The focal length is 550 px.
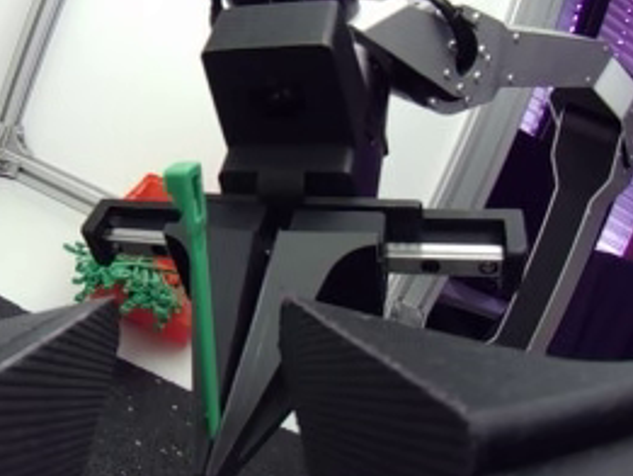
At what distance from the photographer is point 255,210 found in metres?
0.182

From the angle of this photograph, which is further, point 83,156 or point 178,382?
point 83,156

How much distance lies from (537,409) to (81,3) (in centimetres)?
91.2

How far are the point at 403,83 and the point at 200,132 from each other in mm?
609

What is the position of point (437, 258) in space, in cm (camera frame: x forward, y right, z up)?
(17.9, 4.0, -0.7)

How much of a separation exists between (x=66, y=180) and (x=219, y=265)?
0.753 meters

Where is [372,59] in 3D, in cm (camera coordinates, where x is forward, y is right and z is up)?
(25.6, 2.9, 8.5)

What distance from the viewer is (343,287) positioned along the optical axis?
0.562ft

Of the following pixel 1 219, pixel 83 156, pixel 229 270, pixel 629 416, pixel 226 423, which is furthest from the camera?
pixel 83 156

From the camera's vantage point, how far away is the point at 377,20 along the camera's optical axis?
0.814ft

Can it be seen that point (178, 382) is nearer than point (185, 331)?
Yes

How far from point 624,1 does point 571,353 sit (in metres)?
2.321

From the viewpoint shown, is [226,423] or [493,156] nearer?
[226,423]

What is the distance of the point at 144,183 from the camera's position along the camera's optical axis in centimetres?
69.5

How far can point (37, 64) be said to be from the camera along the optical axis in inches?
30.66

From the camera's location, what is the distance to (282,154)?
0.601 ft

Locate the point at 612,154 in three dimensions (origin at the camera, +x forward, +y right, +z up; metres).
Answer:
(0.414, 0.253, 0.060)

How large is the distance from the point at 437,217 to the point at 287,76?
0.224ft

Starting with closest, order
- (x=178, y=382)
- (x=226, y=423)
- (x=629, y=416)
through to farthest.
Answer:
(x=629, y=416), (x=226, y=423), (x=178, y=382)

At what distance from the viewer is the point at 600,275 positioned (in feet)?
3.444

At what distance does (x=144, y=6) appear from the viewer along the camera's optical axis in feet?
2.546

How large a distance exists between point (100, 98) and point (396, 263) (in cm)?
77.0

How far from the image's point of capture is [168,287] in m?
0.503
